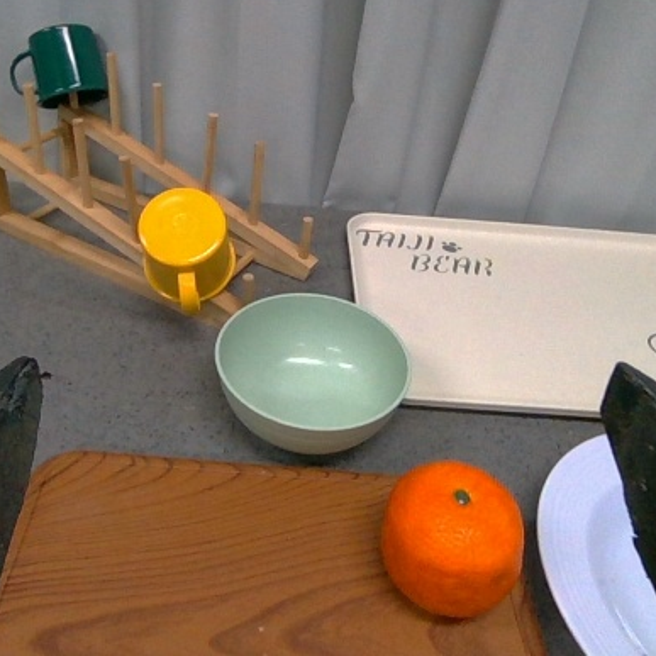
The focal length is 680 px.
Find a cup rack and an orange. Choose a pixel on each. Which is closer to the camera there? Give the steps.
Cup rack: at (109, 214), depth ≈ 59.9 cm
Orange: at (451, 521), depth ≈ 34.5 cm
Comparison: 34.5 < 59.9
Closer: orange
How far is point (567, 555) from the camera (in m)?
0.386
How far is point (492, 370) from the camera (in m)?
0.556
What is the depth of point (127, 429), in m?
0.481
